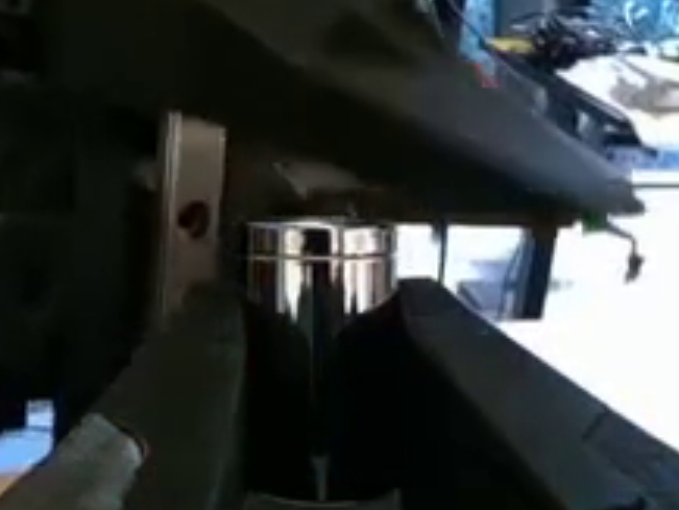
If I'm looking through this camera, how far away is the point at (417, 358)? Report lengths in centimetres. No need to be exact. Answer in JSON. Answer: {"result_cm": 9}
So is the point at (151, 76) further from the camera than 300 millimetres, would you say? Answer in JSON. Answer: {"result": false}
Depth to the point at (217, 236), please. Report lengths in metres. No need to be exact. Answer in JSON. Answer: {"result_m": 0.15}
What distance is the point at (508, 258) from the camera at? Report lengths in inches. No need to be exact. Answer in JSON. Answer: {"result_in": 116}
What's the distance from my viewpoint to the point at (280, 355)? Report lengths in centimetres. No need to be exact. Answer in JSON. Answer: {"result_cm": 10}
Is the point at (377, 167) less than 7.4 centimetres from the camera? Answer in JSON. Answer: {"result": false}
